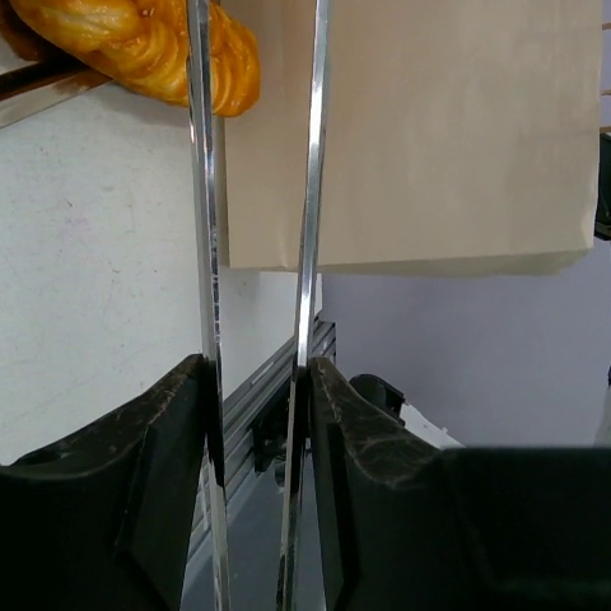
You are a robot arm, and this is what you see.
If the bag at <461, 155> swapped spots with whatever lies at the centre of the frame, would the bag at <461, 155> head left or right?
left
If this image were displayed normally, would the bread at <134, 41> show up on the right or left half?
left
